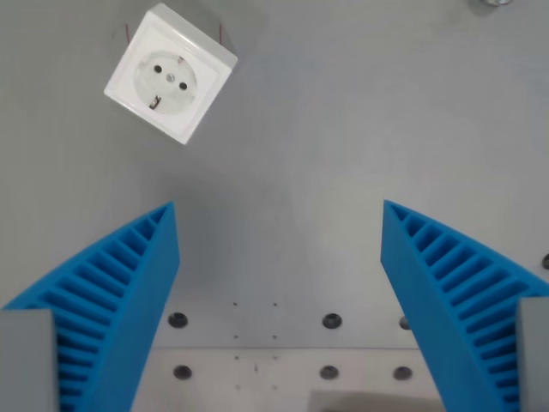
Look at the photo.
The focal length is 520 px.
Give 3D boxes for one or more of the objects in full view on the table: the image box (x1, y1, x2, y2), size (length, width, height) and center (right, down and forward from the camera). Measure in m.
white power socket: [105, 3, 238, 144], [0.063, 0.060, 0.051], [-0.067, -0.092, 0.355] m

